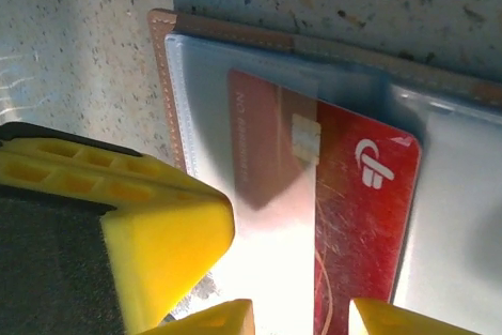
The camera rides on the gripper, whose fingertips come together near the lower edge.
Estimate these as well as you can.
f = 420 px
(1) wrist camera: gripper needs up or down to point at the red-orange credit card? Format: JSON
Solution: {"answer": "up"}
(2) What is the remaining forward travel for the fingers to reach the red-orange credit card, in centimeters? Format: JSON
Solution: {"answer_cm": 1.4}
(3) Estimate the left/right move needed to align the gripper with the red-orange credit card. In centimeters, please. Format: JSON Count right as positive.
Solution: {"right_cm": 0.9}
